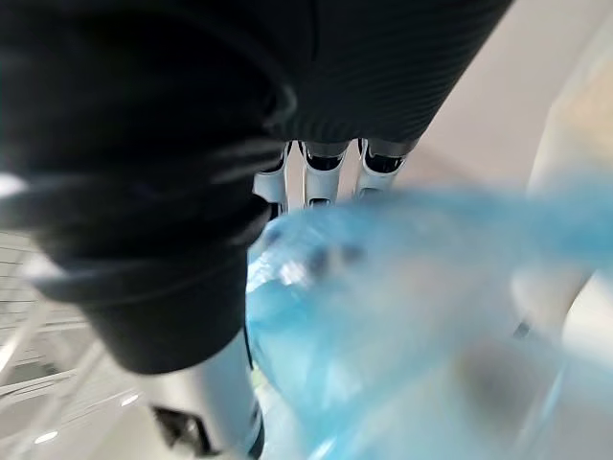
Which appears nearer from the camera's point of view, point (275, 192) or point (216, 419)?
point (216, 419)

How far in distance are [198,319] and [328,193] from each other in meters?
0.11

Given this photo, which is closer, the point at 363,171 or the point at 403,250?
the point at 363,171

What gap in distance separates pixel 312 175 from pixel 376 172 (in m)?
0.03

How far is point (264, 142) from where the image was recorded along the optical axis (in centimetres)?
6.2

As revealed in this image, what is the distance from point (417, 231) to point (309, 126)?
0.13 meters

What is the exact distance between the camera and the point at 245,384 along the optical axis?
0.08 meters

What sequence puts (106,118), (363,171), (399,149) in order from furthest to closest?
(363,171) > (399,149) > (106,118)

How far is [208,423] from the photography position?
0.07 m

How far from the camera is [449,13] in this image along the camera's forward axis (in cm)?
4.2

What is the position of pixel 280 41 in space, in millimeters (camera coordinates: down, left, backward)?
(-33, 3, -48)

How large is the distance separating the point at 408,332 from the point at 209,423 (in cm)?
14.0

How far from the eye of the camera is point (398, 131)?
70mm

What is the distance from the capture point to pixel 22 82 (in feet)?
0.13

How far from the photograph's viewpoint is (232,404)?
0.07 m

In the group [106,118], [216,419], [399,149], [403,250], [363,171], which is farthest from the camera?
[403,250]

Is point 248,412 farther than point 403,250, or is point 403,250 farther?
point 403,250

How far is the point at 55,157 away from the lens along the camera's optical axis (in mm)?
43

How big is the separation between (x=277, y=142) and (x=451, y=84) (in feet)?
0.13

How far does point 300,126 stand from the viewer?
6.7 centimetres

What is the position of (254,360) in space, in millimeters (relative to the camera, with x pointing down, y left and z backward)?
(71, 26, -173)

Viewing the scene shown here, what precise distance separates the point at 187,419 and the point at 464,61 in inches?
3.75

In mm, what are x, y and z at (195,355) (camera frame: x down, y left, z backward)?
(25, 22, -63)
